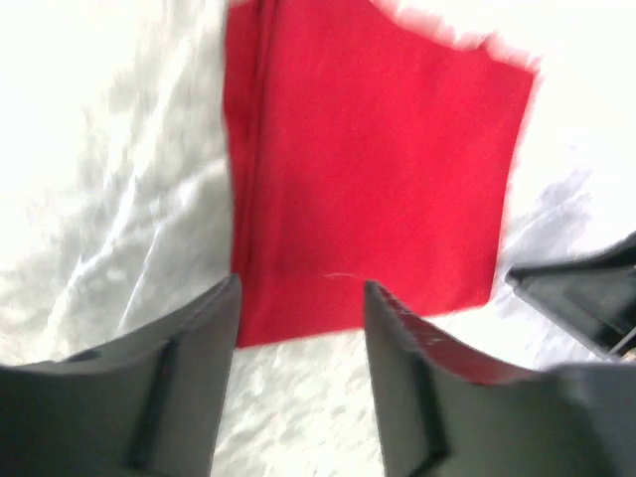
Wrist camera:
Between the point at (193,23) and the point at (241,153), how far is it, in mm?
69 millimeters
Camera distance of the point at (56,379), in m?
0.047 meters
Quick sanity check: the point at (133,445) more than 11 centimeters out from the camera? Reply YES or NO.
NO
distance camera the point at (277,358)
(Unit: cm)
26.5 centimeters
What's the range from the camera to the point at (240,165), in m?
0.223 meters
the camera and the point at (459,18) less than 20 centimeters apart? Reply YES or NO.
NO
